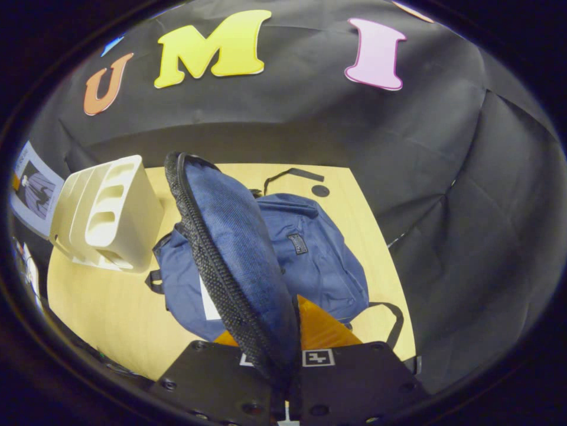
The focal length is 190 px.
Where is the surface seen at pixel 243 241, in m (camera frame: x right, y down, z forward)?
(-0.017, 0.014, 0.084)

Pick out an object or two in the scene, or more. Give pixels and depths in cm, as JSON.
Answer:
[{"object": "blue schoolbag", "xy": [319, 266], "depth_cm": 36.4}]

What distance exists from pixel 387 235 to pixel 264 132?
73.9 cm

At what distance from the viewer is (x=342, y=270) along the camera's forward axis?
358 millimetres

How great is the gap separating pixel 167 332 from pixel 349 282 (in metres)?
0.404

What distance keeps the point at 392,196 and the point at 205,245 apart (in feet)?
2.731

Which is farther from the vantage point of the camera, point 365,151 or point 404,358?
point 365,151

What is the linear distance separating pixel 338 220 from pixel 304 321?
0.442m

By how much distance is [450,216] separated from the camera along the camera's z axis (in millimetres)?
571

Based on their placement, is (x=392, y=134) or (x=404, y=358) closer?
(x=404, y=358)

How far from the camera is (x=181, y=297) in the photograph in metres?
0.301

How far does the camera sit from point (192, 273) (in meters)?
0.337

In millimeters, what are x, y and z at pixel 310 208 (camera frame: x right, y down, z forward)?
(65, -13, 460)

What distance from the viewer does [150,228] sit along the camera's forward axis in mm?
414

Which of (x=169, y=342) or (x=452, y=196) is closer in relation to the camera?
(x=169, y=342)

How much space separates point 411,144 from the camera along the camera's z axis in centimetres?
54.2

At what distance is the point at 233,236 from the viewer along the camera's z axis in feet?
0.268

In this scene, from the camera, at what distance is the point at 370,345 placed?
0.202 ft
